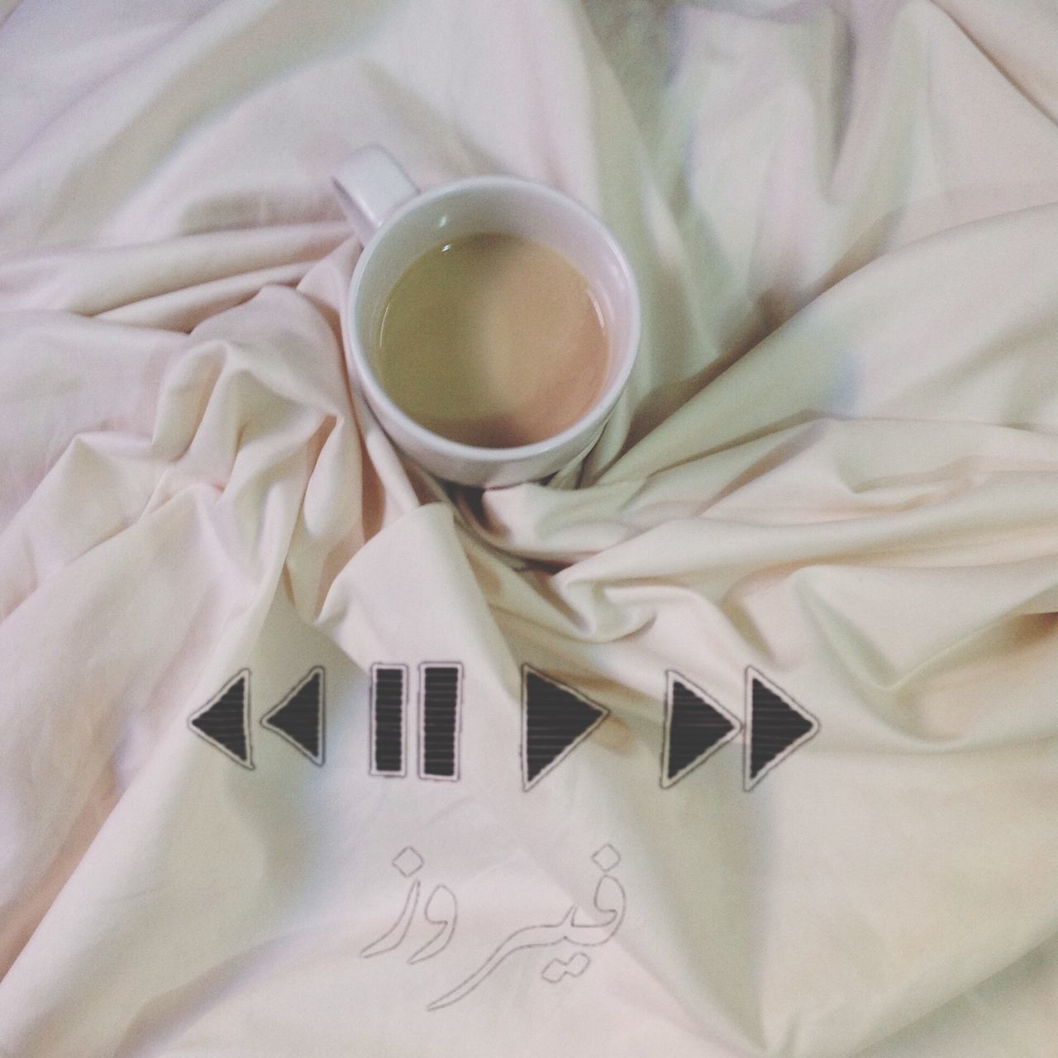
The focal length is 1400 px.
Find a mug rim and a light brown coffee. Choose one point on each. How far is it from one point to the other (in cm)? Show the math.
Mug rim: at (532, 446), depth ~ 38.9 cm
Light brown coffee: at (492, 340), depth ~ 43.4 cm
Offset across the image ~ 3.7 cm
Depth offset = 43.4 - 38.9 = 4.5 cm
Straight-line distance = sqrt(offset across the image**2 + depth offset**2) = sqrt(3.7**2 + 4.5**2) = 5.8 cm
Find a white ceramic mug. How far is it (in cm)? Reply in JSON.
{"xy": [454, 218], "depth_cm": 41.8}
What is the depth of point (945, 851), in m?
0.415
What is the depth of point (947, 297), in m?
0.428
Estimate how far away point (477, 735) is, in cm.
41.0
